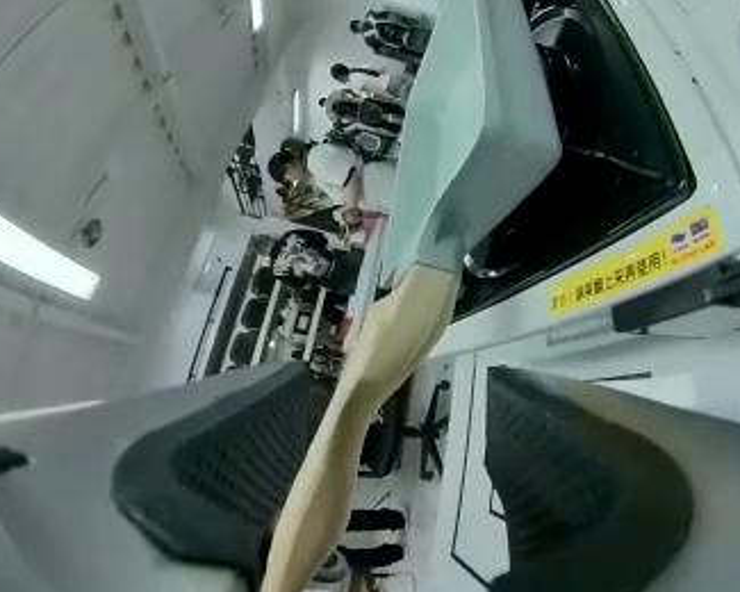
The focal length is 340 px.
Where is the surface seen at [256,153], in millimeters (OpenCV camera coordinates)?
(-1730, -2033, 4679)

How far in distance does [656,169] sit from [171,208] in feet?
14.253

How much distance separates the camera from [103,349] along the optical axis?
3019 millimetres

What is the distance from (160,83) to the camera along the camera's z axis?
2286 millimetres

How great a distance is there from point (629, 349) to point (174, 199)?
4333 mm

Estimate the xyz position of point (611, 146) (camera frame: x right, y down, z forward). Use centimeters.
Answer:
(9.4, -5.4, 10.6)

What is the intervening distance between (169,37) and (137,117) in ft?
2.536

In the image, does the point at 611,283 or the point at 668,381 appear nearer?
the point at 611,283

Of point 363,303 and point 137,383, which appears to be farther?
point 137,383

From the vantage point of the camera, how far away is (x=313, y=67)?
427.3 cm

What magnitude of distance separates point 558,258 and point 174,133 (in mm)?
3844

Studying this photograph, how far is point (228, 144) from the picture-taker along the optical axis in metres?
3.974

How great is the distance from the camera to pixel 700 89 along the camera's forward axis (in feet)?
0.210

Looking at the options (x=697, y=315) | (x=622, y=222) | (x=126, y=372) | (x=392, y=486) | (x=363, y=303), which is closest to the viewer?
(x=622, y=222)

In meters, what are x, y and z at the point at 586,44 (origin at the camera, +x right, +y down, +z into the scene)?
(0.106, -0.117, 0.117)

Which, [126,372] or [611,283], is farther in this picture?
[126,372]

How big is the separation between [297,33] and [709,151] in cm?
565.2

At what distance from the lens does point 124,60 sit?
191.5 cm

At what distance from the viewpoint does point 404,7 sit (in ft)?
12.788

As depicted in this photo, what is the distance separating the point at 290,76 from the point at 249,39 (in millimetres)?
824

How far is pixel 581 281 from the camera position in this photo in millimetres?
123

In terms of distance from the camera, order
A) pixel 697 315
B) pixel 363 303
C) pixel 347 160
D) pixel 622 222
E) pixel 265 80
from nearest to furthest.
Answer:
pixel 622 222 → pixel 697 315 → pixel 347 160 → pixel 363 303 → pixel 265 80

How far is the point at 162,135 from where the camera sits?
2.870m
